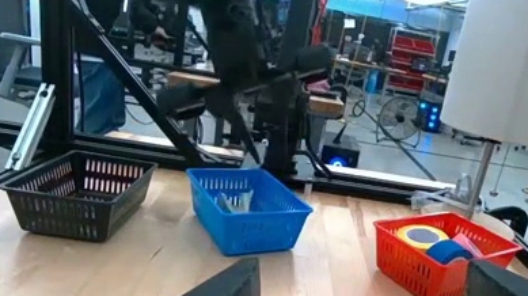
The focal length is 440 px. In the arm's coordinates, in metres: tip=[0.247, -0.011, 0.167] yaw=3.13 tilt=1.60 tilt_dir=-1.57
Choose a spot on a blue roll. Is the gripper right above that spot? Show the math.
Blue roll: pixel (447, 251)
Where the gripper would land: below the picture
Error right in the picture ~ 0.135 m
Error up in the picture ~ 0.325 m
Picture right, in the arm's axes = (cos(yaw), sin(yaw)) = (cos(3.13), sin(3.13)) = (-1.000, 0.012)
Picture up, in the arm's axes = (-sin(yaw), cos(yaw)) = (-0.012, -1.000)
Move = error right * picture right + error up * picture up = 0.135 * (-1.000, 0.012) + 0.325 * (-0.012, -1.000) = (-0.139, -0.323) m
Goal = tip + move = (0.247, -0.011) + (-0.139, -0.323) = (0.108, -0.334) m
Length of the move = sqrt((-0.139)**2 + (-0.323)**2) = 0.352 m
Lined up (within 0.02 m)? 0.352 >= 0.02, so no
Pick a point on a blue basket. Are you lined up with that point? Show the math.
Blue basket: pixel (264, 230)
Where the gripper would land: below the picture
Error right in the picture ~ -0.060 m
Error up in the picture ~ 0.368 m
Picture right, in the arm's axes = (cos(yaw), sin(yaw)) = (cos(3.13), sin(3.13)) = (-1.000, 0.012)
Picture up, in the arm's axes = (-sin(yaw), cos(yaw)) = (-0.012, -1.000)
Move = error right * picture right + error up * picture up = -0.060 * (-1.000, 0.012) + 0.368 * (-0.012, -1.000) = (0.056, -0.369) m
Goal = tip + move = (0.247, -0.011) + (0.056, -0.369) = (0.303, -0.380) m
Length of the move = sqrt(0.056**2 + (-0.369)**2) = 0.373 m
Lined up (within 0.02 m)? 0.373 >= 0.02, so no
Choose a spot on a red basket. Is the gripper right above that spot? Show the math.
Red basket: pixel (432, 280)
Where the gripper would land: below the picture
Error right in the picture ~ 0.122 m
Error up in the picture ~ 0.308 m
Picture right, in the arm's axes = (cos(yaw), sin(yaw)) = (cos(3.13), sin(3.13)) = (-1.000, 0.012)
Picture up, in the arm's axes = (-sin(yaw), cos(yaw)) = (-0.012, -1.000)
Move = error right * picture right + error up * picture up = 0.122 * (-1.000, 0.012) + 0.308 * (-0.012, -1.000) = (-0.126, -0.307) m
Goal = tip + move = (0.247, -0.011) + (-0.126, -0.307) = (0.121, -0.318) m
Length of the move = sqrt((-0.126)**2 + (-0.307)**2) = 0.332 m
Lined up (within 0.02 m)? 0.332 >= 0.02, so no
